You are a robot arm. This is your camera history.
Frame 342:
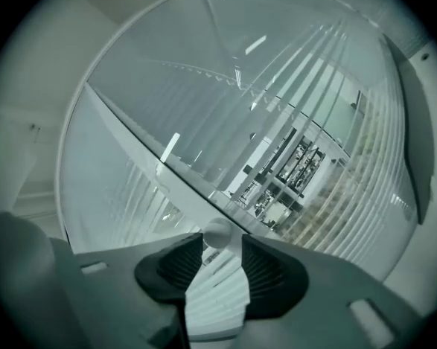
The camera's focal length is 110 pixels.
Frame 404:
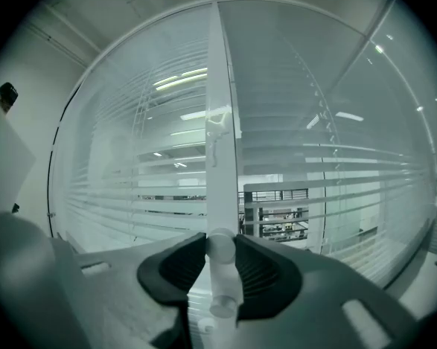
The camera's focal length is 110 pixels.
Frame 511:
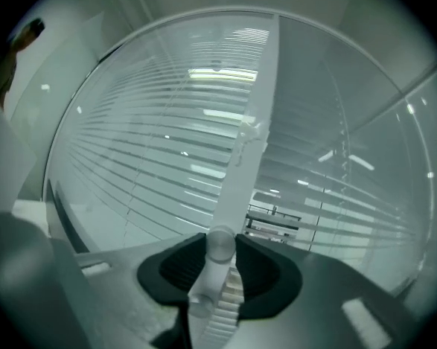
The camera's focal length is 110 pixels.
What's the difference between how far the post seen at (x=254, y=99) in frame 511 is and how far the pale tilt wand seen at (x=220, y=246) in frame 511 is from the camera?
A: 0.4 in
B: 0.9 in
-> B: 0.9 in
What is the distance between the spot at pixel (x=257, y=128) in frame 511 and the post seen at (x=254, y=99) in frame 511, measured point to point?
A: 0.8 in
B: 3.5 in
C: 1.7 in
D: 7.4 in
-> C: 1.7 in
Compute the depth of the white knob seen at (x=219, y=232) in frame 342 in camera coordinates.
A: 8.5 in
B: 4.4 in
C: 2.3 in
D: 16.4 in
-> B: 4.4 in
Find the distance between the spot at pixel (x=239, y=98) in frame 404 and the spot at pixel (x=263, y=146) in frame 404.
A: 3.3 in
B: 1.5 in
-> A: 3.3 in
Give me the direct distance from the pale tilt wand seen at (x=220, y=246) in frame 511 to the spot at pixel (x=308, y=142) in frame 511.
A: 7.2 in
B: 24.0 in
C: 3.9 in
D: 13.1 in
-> A: 7.2 in
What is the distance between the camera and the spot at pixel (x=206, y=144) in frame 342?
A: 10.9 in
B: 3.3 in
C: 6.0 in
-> C: 6.0 in
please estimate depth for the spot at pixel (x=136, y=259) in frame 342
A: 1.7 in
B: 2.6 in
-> A: 1.7 in
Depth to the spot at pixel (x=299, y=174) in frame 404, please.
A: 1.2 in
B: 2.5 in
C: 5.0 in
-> C: 5.0 in
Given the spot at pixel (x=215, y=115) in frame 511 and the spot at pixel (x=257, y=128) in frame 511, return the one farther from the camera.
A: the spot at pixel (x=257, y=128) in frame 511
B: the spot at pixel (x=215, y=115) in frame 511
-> B: the spot at pixel (x=215, y=115) in frame 511
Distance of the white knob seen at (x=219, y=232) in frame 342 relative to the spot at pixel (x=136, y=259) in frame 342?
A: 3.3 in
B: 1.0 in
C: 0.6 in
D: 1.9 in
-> A: 3.3 in
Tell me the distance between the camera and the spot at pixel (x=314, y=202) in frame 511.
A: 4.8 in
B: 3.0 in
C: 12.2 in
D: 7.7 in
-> A: 4.8 in
